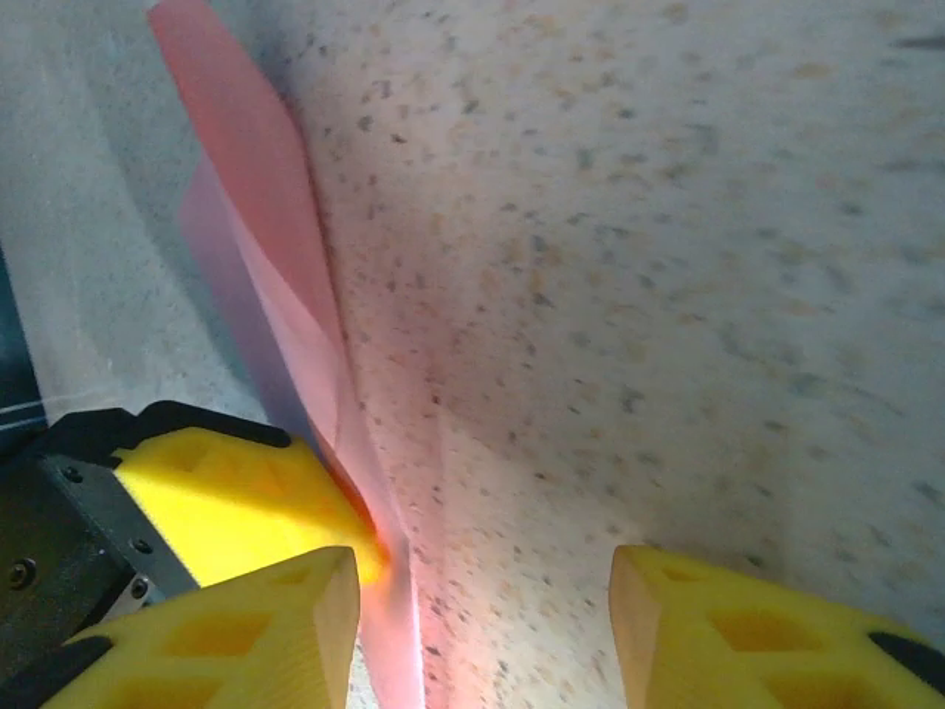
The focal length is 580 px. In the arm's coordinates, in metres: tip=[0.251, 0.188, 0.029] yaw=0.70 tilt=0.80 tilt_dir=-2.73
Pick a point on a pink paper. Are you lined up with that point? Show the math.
Pink paper: at (251, 203)
Going straight down, the gripper lands at: (564, 524)
Error right in the picture ≈ -0.086 m
Error up in the picture ≈ 0.059 m
Picture right, in the arm's axes = (cos(yaw), sin(yaw)) = (cos(0.70), sin(0.70)) = (0.765, 0.644)
Picture up, in the arm's axes = (-sin(yaw), cos(yaw)) = (-0.644, 0.765)
Move = error right × picture right + error up × picture up = -0.086 × (0.765, 0.644) + 0.059 × (-0.644, 0.765) = (-0.104, -0.010) m
New position = tip + move = (0.251, 0.188) + (-0.104, -0.010) = (0.147, 0.178) m
Distance to move = √((-0.104)² + (-0.010)²) = 0.104 m
Lined up (within 0.02 m)? 0.104 ≥ 0.02, so no
